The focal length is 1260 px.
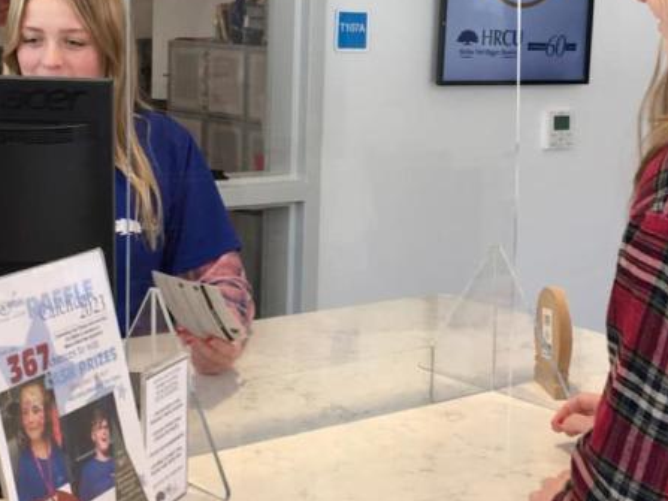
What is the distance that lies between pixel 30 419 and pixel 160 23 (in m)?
1.11

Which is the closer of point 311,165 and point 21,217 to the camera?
point 21,217

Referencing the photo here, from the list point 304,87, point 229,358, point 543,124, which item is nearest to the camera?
point 229,358

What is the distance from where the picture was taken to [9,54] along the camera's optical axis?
6.68 ft

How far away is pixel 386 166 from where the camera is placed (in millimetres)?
2033

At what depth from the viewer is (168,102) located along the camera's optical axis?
199 centimetres

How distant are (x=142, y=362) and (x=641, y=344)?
2.16 feet

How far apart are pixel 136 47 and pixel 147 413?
852mm

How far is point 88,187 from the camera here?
1.50 m

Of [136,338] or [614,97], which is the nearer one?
[136,338]

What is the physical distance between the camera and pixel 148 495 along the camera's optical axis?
1265 millimetres

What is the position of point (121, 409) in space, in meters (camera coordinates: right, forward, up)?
(-0.20, 1.23, -0.15)

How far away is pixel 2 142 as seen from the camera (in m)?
1.44

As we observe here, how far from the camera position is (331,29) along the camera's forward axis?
2.04 metres

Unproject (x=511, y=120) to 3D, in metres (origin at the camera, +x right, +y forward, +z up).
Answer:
(0.29, 2.06, 0.21)

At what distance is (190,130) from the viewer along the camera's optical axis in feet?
6.55

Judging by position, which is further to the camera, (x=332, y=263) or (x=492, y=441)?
(x=332, y=263)

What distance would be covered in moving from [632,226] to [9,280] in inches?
21.2

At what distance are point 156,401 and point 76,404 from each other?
0.15 m

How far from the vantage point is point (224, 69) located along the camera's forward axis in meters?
2.16

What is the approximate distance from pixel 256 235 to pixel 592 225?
220cm

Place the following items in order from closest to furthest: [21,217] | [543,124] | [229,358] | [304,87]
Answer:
1. [21,217]
2. [229,358]
3. [304,87]
4. [543,124]

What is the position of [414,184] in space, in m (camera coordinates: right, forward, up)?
(0.13, 2.03, 0.11)
